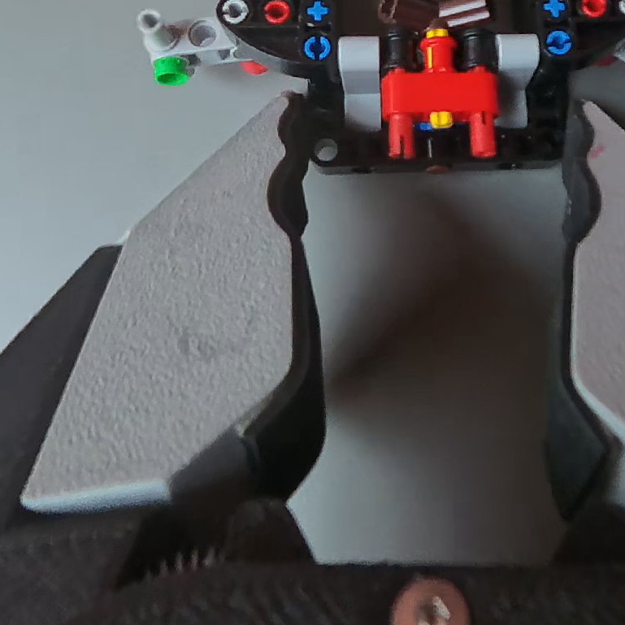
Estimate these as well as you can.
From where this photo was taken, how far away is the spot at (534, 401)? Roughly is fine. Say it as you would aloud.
Fourteen centimetres

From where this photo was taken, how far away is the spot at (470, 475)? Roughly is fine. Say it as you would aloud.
Fourteen centimetres

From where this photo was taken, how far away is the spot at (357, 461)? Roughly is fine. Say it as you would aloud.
Fifteen centimetres

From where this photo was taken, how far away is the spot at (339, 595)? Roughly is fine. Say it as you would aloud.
Six centimetres

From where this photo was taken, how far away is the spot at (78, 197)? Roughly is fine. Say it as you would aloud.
Sixteen centimetres

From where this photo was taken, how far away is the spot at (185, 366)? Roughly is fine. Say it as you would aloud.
Eight centimetres

